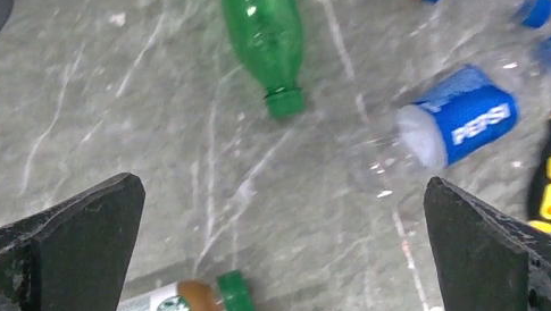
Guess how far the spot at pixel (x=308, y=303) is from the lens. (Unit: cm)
Roughly 37.9 centimetres from the viewpoint.
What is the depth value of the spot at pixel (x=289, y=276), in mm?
Depth: 383 millimetres.
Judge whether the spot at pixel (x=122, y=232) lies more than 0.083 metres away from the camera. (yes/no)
Yes.
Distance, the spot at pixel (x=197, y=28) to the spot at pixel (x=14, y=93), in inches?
Looks like 6.1 inches.
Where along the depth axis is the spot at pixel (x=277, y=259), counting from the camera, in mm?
Depth: 385 millimetres.
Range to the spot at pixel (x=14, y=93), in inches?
Approximately 15.9 inches.
